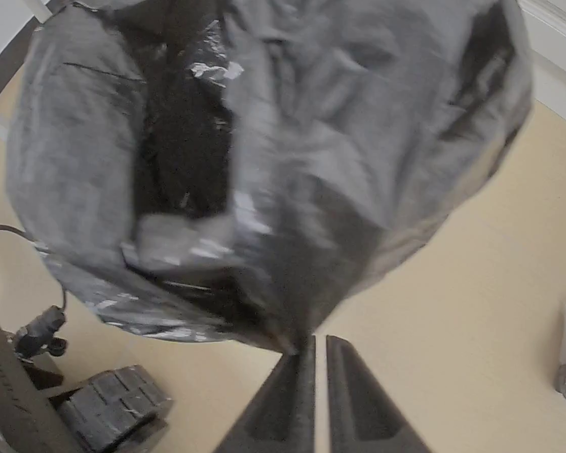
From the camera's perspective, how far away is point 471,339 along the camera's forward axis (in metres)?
0.235

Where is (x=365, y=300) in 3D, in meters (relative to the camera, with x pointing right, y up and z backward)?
(0.087, -0.081, -0.271)

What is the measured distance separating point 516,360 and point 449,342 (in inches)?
3.75

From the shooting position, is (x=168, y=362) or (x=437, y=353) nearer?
(x=437, y=353)

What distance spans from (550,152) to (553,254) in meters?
0.156

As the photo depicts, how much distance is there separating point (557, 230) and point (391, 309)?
0.836 feet

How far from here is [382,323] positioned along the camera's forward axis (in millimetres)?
259

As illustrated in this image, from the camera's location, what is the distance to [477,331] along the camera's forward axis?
0.236 metres

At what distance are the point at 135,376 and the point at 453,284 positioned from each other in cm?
34.2

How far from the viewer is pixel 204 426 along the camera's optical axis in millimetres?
261

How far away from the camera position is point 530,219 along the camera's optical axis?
0.248m

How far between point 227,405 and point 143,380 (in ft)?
0.312

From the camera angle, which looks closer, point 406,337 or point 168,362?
point 406,337

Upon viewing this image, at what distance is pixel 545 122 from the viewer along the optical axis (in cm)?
26.7

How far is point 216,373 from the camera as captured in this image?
0.900 feet

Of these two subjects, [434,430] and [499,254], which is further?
[499,254]

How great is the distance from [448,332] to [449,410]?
0.297 feet

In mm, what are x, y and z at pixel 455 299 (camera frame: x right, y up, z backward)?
(187, -85, -250)

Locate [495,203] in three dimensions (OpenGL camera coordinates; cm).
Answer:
(26.3, 2.4, -26.3)

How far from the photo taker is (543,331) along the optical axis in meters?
0.215

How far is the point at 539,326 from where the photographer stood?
0.714 feet
